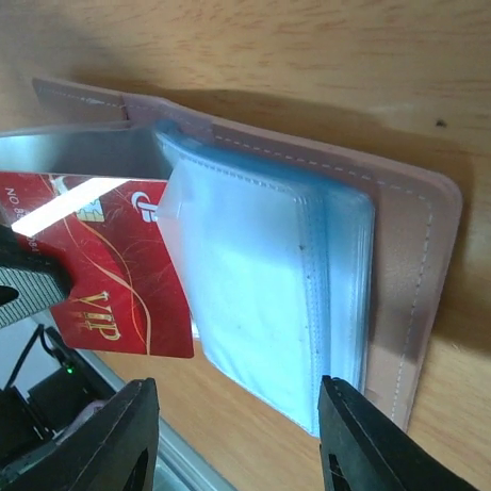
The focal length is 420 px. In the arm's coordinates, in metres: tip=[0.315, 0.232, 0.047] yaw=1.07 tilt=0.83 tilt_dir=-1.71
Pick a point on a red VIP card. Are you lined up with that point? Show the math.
Red VIP card: at (126, 306)
Spot straight below the gripper: (302, 343)
Error right in the picture ≈ -0.061 m
Error up in the picture ≈ -0.022 m, ignoring height (the point only appears above the landing spot because of the viewpoint)
Picture right, in the arm's axes = (cos(yaw), sin(yaw)) = (cos(1.07), sin(1.07)) = (0.480, 0.877)
Picture up, in the arm's axes = (-sin(yaw), cos(yaw)) = (-0.877, 0.480)
Move = error right · picture right + error up · picture up = -0.061 · (0.480, 0.877) + (-0.022) · (-0.877, 0.480) = (-0.010, -0.064) m
Target = tip + move = (0.315, 0.232) + (-0.010, -0.064) = (0.305, 0.168) m
Length of the move = √((-0.010)² + (-0.064)²) = 0.065 m
Lined up (within 0.02 m)? 0.065 ≥ 0.02, so no
